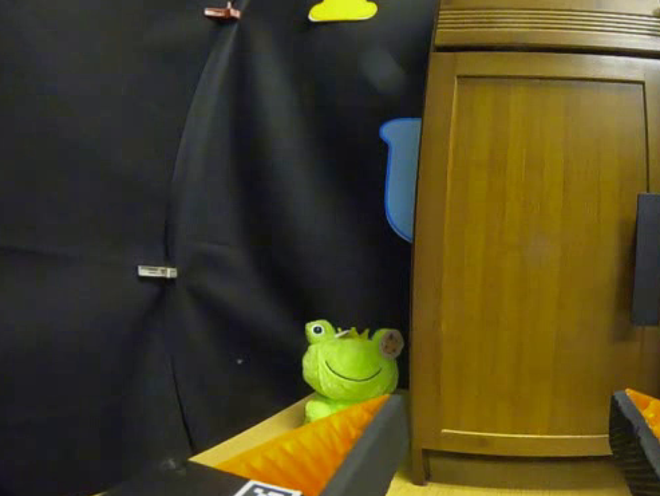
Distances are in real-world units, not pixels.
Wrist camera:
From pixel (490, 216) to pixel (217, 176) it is 76.6 cm.
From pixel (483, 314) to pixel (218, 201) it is 76.3 cm.
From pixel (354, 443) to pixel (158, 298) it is 94.7 cm.
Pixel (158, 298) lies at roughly 96.8 cm from the camera.
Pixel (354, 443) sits 12.4 cm from the camera.
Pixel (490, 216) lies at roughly 41.9 cm from the camera.
